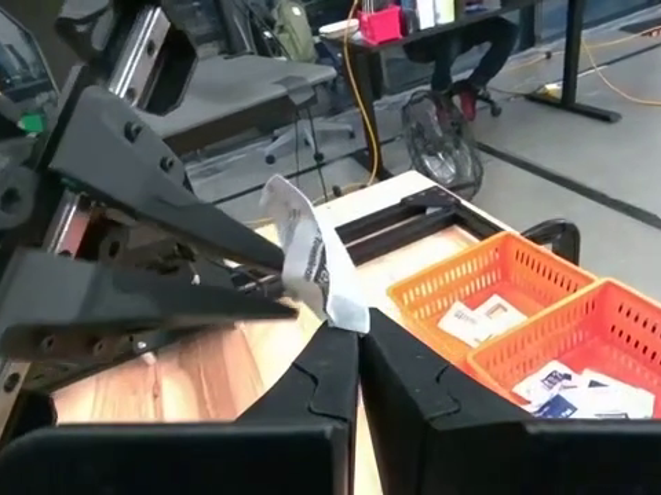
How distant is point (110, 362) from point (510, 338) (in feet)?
1.387

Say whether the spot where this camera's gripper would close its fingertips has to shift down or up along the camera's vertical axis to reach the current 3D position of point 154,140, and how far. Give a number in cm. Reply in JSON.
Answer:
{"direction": "up", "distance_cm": 5.4}

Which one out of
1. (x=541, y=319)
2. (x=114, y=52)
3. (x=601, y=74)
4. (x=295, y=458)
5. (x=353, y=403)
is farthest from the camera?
(x=601, y=74)

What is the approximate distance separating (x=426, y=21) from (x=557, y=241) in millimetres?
1878

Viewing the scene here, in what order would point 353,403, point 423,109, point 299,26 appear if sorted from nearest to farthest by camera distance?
point 353,403 → point 423,109 → point 299,26

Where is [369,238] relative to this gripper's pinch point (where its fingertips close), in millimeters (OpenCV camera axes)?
(44, -30, 484)

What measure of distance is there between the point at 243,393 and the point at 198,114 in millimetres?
556

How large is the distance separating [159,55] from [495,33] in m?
2.649

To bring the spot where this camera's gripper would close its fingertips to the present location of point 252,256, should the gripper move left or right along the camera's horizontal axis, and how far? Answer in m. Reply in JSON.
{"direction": "left", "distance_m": 0.031}

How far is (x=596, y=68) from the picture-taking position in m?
3.358

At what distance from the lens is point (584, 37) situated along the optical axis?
3.871 m

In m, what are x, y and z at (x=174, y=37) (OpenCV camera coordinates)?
(-0.062, -0.084, 0.174)

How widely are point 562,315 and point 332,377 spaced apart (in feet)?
1.179

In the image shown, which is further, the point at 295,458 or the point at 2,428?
the point at 2,428

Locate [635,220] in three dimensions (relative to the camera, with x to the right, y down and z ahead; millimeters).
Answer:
(1255, -110, 1847)

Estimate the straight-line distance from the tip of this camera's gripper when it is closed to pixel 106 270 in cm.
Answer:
7.5

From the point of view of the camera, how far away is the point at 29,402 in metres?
0.140

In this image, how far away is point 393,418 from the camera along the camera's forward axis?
2.89 inches

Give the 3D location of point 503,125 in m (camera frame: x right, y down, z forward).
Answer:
(1.118, -0.790, 2.900)

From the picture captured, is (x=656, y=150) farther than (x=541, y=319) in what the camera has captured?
Yes

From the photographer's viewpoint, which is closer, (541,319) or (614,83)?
(541,319)

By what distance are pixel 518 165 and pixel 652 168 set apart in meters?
0.593

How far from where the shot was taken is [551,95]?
3008mm

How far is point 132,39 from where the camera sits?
0.500ft

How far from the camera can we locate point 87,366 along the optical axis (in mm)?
492

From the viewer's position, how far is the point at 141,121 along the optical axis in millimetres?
142

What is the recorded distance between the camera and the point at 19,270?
11.6 cm
